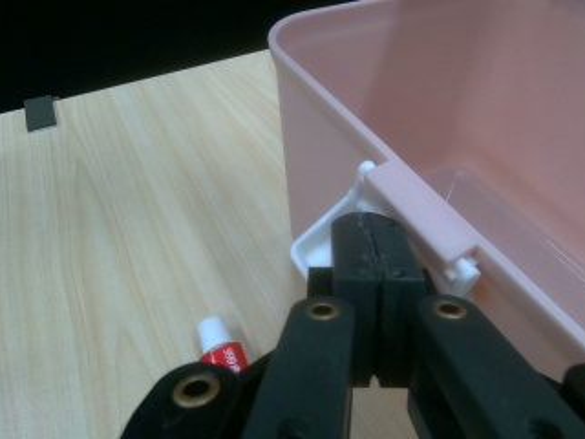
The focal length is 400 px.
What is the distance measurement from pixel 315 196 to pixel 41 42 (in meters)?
0.560

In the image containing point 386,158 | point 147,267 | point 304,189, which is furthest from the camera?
point 147,267

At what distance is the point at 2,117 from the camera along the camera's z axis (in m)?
0.335

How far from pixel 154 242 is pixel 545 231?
0.244 meters

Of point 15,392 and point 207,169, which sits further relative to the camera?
point 207,169

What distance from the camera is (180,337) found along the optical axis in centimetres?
20.8

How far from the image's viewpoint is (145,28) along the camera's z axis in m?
0.594

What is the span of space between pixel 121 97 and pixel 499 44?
294 mm

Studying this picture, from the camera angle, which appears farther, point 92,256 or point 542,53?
point 92,256

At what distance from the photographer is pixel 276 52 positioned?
14.3 centimetres

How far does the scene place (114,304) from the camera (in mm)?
223

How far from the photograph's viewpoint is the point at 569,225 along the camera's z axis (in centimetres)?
22.8

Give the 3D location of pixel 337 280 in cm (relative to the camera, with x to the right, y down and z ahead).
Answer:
(0.8, 1.1, 7.2)

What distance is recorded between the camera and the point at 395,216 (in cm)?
8.5

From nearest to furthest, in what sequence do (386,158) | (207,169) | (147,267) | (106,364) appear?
(386,158) → (106,364) → (147,267) → (207,169)

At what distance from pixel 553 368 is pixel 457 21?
0.194 m

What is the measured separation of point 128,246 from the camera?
0.813ft

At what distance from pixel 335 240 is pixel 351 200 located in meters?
0.016

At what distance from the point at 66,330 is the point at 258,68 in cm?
27.1

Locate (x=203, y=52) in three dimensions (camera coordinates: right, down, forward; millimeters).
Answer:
(-141, -270, 654)

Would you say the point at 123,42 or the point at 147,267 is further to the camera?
the point at 123,42

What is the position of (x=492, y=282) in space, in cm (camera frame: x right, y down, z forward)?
(4.4, 1.4, 8.4)

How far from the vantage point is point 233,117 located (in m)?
0.328
